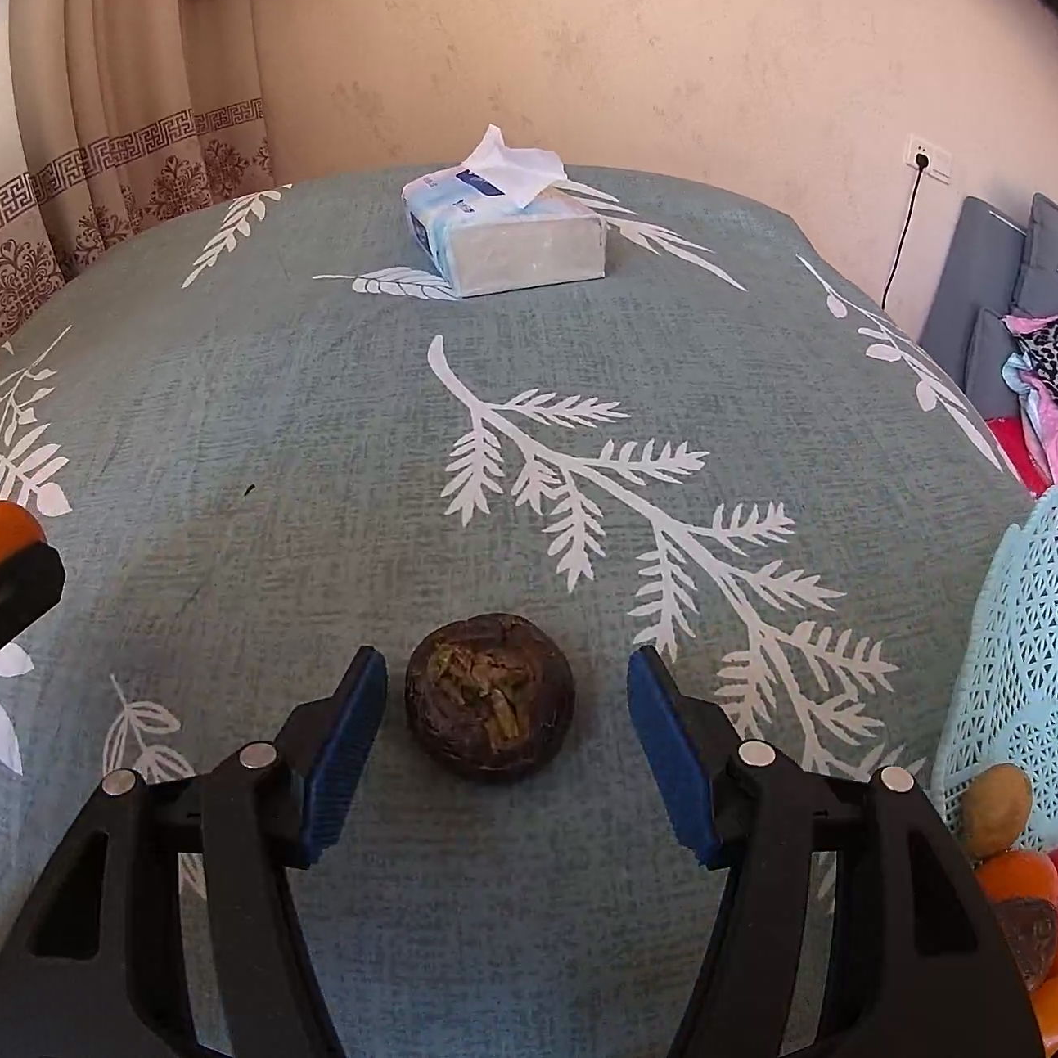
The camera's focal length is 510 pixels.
**Any idea how wide the dark brown wrinkled fruit located at (488,686) is? Measure in centimeters.**
The dark brown wrinkled fruit located at (488,686): about 3.9 centimetres.

